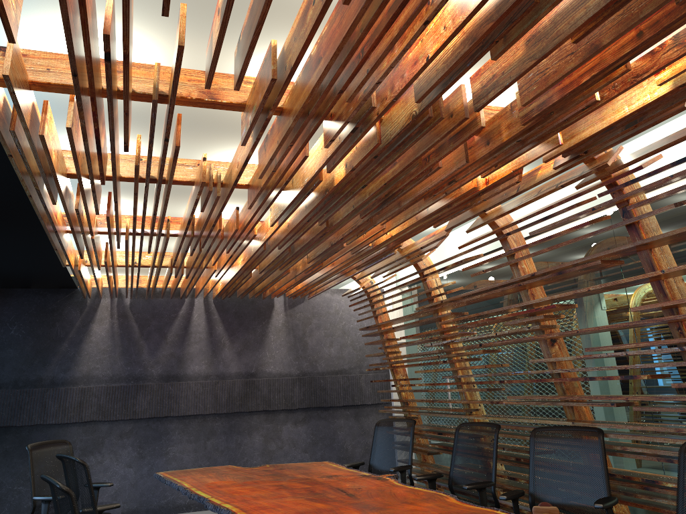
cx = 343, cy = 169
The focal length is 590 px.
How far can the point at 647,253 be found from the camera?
3873 millimetres

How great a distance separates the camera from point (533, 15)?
7.61 feet

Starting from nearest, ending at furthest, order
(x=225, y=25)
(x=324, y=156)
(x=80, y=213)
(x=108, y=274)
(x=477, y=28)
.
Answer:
(x=225, y=25), (x=477, y=28), (x=324, y=156), (x=80, y=213), (x=108, y=274)

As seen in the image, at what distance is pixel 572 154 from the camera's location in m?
3.82

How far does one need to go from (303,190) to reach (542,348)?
100 inches

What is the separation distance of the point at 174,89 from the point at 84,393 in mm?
6871

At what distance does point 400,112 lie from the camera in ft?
10.8

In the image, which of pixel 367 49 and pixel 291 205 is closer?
pixel 367 49

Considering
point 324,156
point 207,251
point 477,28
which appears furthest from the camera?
point 207,251

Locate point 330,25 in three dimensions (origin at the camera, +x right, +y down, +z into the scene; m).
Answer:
(-0.05, -0.63, 2.55)

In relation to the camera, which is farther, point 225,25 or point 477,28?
point 477,28

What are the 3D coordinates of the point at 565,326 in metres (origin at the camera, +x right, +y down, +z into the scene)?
(2.32, 1.64, 6.12)

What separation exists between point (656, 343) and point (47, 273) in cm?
655

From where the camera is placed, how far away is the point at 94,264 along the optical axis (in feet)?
21.4

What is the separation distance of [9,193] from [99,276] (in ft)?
11.4

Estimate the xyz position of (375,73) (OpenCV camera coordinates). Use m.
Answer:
(0.15, -0.44, 2.75)

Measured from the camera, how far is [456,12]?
7.69 feet

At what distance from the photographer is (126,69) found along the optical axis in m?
2.51

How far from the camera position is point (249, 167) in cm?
461

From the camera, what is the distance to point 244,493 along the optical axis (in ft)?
15.4

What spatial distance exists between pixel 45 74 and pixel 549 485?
4.31 meters

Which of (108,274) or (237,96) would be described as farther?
(108,274)

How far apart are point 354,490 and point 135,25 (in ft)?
12.5
